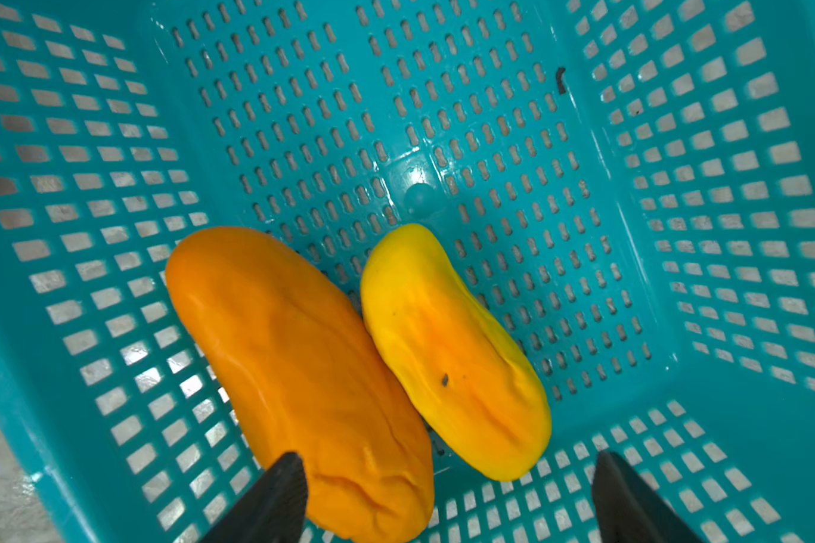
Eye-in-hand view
Prompt: If you had to nudge the orange mango at [306, 382] out of the gripper's reach, which direction, right or left, in the camera frame would you nudge it?
Response: left

Prompt: If I put my fingers on the right side of the yellow mango at [452, 358], from the camera's view, are they between the yellow mango at [452, 358] and the orange mango at [306, 382]?
Response: no

